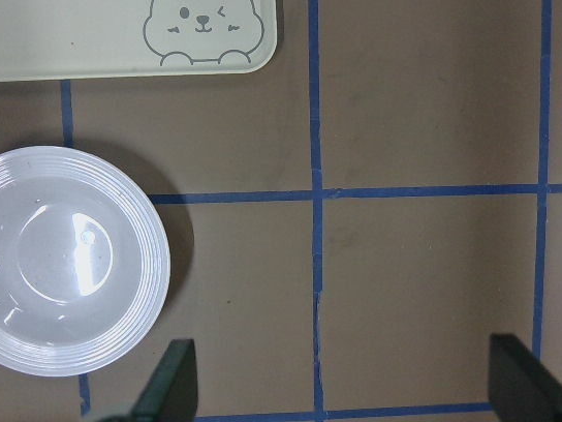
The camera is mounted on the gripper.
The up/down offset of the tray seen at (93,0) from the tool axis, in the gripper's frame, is 18.8 centimetres up.
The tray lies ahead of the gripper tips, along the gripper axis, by 31.8 centimetres.
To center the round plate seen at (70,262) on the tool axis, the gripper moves 24.7 centimetres to the left and 6.6 centimetres down.
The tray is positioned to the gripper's left.
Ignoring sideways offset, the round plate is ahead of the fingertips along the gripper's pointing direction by 31.5 centimetres.
